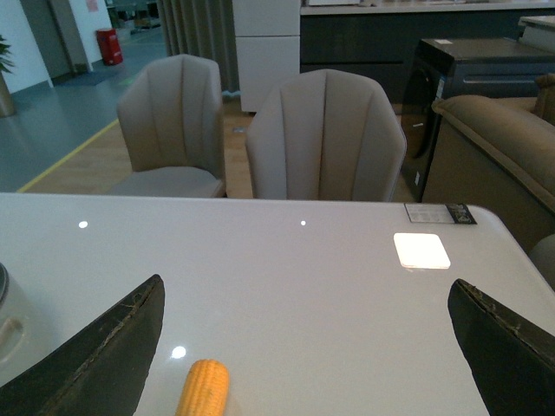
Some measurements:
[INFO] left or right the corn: left
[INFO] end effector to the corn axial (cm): 16
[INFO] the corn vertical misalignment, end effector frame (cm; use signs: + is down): 29
